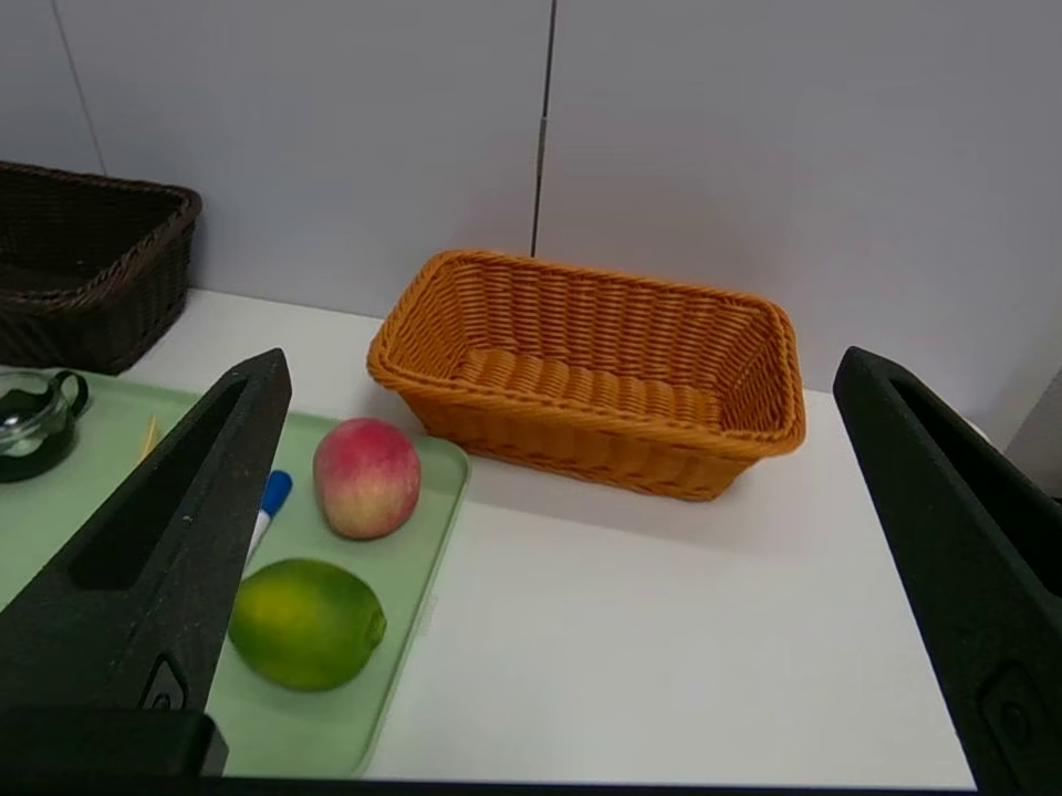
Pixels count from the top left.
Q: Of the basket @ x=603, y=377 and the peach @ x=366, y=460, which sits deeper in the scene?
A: the basket
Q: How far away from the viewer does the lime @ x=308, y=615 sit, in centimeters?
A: 36.0 centimeters
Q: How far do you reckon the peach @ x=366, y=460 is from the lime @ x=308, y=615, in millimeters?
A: 110 millimeters
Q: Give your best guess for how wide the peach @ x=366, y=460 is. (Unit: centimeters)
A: 6.6 centimeters
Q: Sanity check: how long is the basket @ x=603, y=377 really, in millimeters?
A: 291 millimeters
